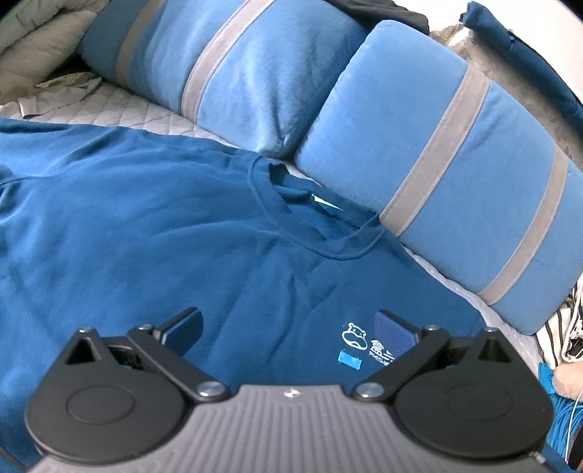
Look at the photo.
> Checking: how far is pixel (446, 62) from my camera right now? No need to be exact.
Pixel (446, 62) sits 29 cm from the camera.
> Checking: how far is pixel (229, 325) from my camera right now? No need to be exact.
Pixel (229, 325) sits 18 cm from the camera.
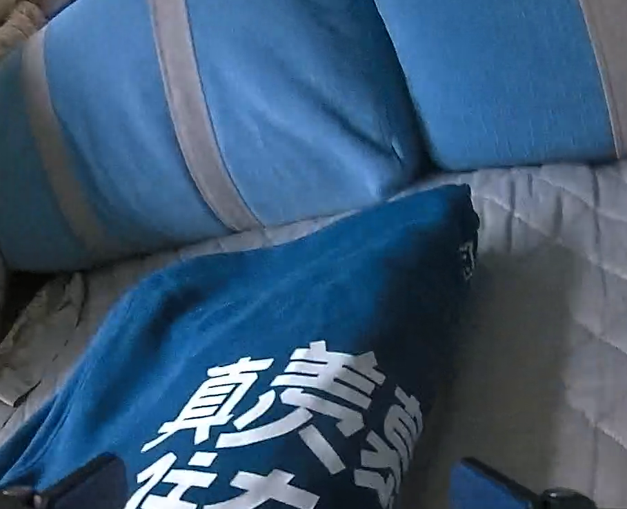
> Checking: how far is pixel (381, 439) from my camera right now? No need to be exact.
Pixel (381, 439) sits 18 cm from the camera.
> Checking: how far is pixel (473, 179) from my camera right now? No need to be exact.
Pixel (473, 179) sits 40 cm from the camera.
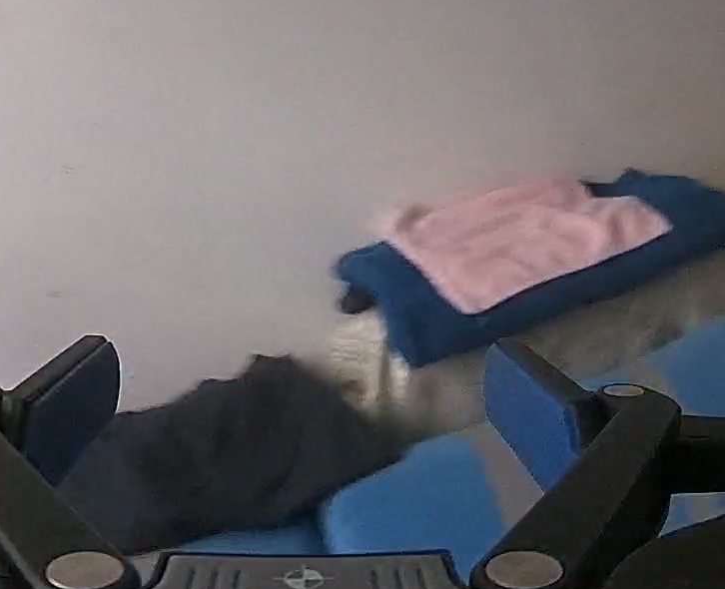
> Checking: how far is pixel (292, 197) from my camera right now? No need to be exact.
Pixel (292, 197) sits 82 cm from the camera.
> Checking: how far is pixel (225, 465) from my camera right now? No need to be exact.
Pixel (225, 465) sits 69 cm from the camera.
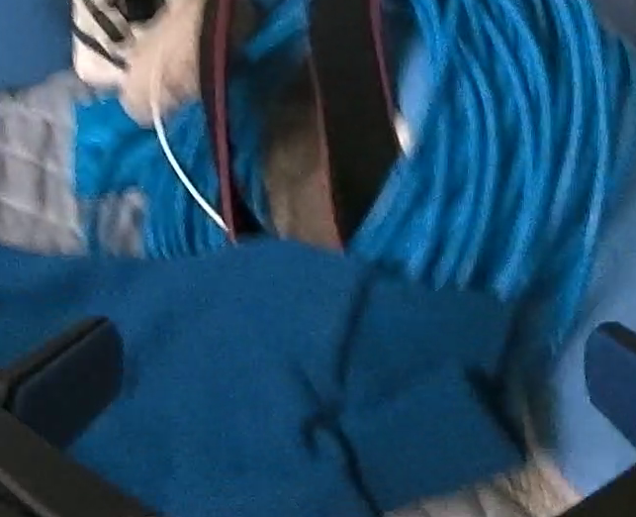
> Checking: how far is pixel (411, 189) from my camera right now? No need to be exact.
Pixel (411, 189) sits 30 cm from the camera.
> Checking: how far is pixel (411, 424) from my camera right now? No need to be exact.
Pixel (411, 424) sits 26 cm from the camera.
